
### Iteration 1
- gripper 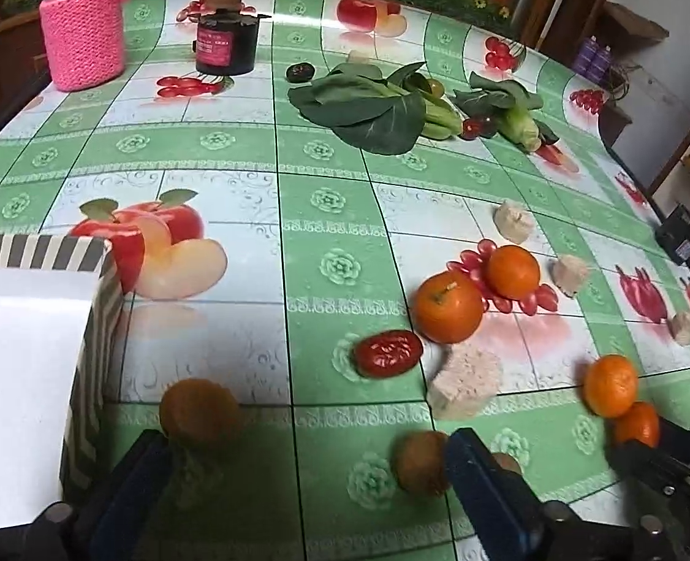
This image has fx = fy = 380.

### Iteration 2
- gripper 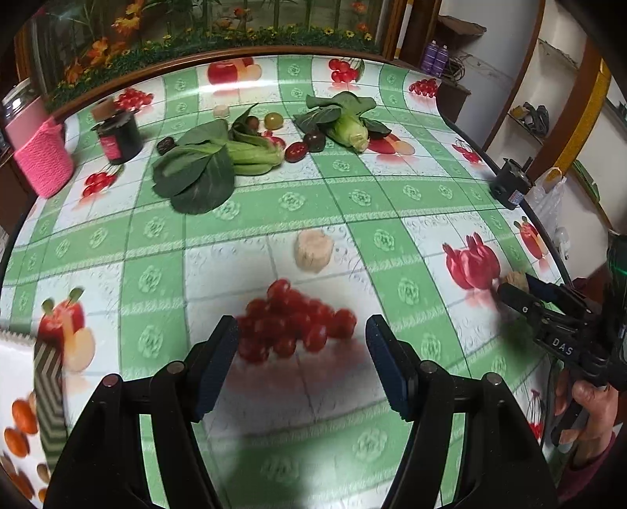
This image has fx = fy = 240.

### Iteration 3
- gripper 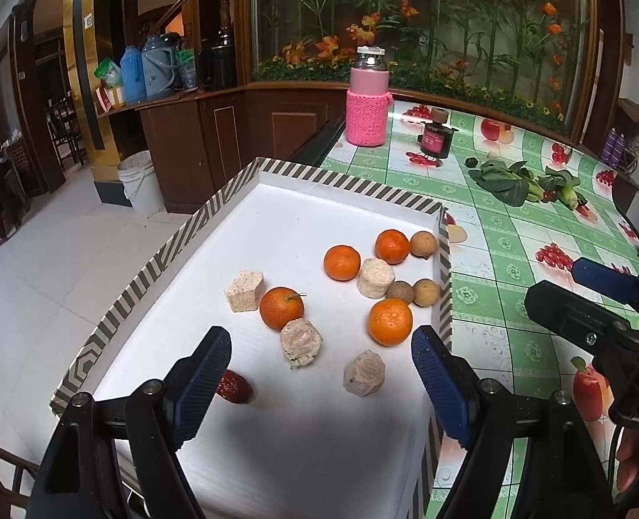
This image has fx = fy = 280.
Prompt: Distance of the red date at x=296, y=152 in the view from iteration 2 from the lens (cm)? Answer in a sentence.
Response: Measured from the camera, the red date at x=296, y=152 in the view from iteration 2 is 23.8 centimeters away.

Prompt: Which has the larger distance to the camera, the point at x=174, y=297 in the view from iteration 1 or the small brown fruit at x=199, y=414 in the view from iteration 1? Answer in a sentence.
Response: Comparing the point at x=174, y=297 in the view from iteration 1 with the small brown fruit at x=199, y=414 in the view from iteration 1, the object at greater depth is the point at x=174, y=297 in the view from iteration 1.

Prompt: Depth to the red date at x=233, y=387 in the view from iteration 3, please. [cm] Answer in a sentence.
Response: The depth at the red date at x=233, y=387 in the view from iteration 3 is 15.2 centimeters.

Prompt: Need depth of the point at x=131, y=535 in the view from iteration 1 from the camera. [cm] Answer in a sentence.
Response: The range from the camera to the point at x=131, y=535 in the view from iteration 1 is 6.3 centimeters.

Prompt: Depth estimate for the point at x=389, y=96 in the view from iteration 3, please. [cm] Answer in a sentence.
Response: The distance from the camera to the point at x=389, y=96 in the view from iteration 3 is 42.4 centimeters.

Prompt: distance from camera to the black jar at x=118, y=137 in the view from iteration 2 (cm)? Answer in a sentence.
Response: The camera is separated from the black jar at x=118, y=137 in the view from iteration 2 by 20.6 centimeters.

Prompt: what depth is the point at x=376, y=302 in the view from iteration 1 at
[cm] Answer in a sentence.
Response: The depth at the point at x=376, y=302 in the view from iteration 1 is 17.9 centimeters.

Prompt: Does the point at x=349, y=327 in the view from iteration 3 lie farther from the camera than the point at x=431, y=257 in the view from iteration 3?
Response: No.

